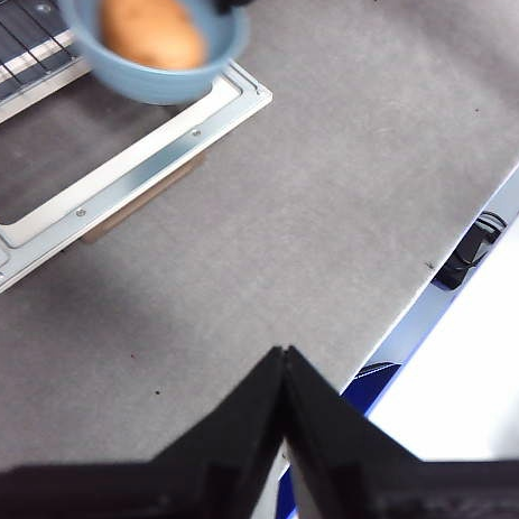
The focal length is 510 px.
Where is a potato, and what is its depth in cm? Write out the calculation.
Location: (151, 28)
Edge pixels: (101, 30), (197, 30)
Span in the image = 197 - 101 = 96 px
Physical span: about 6.5 cm
Depth = focal length * physical span / span in the image = 510 * 6.5 / 96 = 34.5 cm
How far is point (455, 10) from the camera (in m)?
0.633
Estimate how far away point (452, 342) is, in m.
0.454
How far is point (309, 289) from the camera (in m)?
0.461
